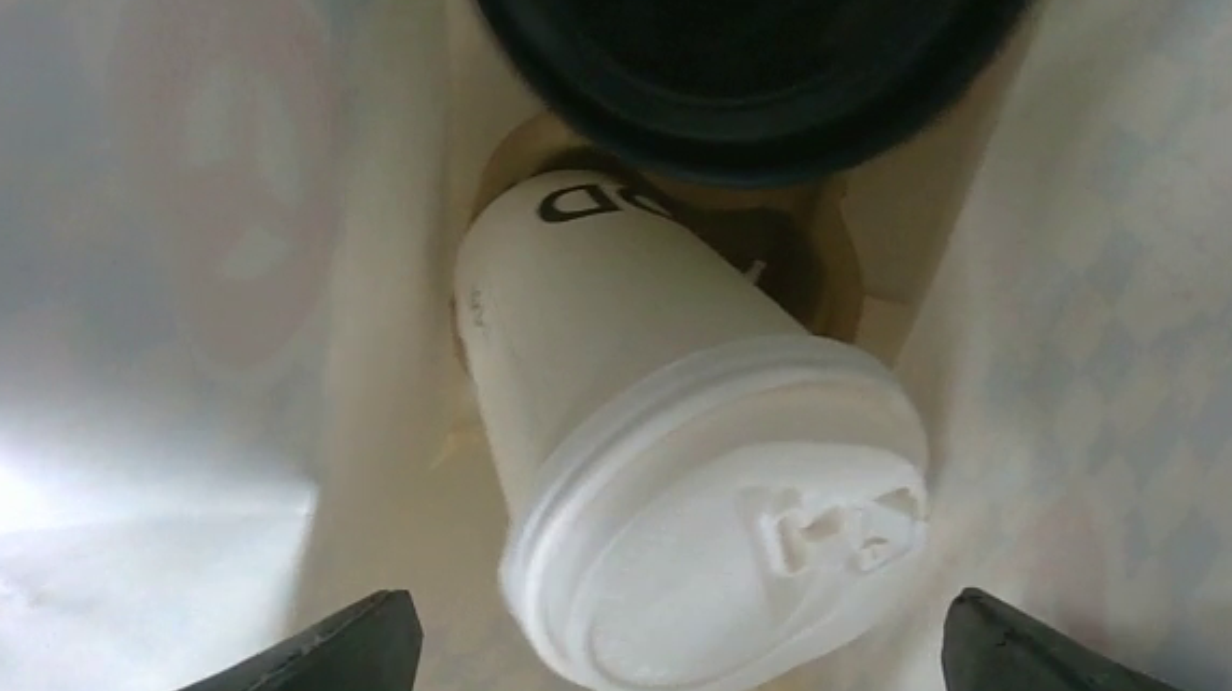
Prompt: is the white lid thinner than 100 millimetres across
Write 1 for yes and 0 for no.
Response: 1

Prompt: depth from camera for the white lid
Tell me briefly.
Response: Looks like 164 millimetres.

